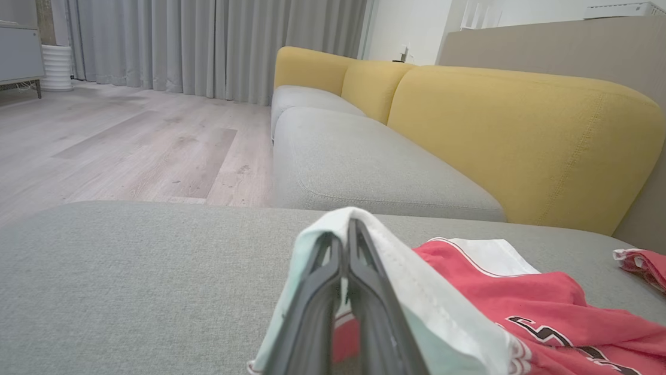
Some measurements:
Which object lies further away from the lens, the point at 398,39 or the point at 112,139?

the point at 398,39

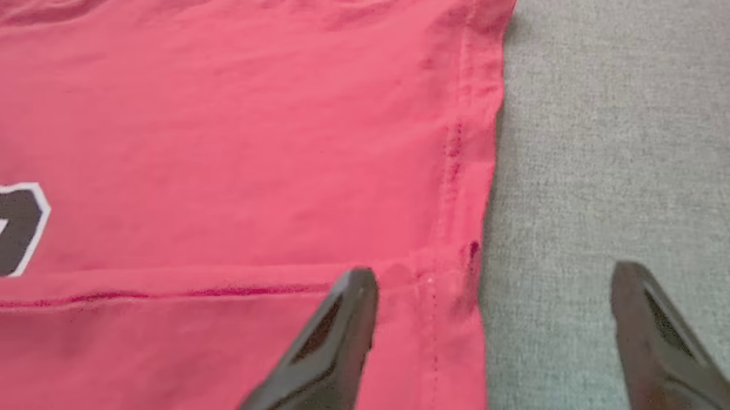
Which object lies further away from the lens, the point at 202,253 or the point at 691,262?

the point at 202,253

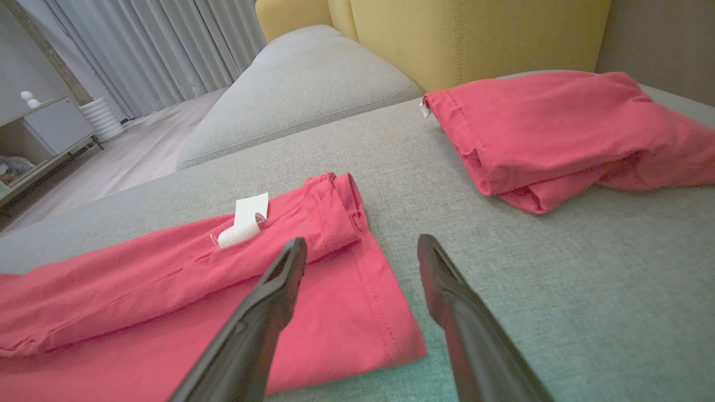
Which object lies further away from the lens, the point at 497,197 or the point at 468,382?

the point at 497,197

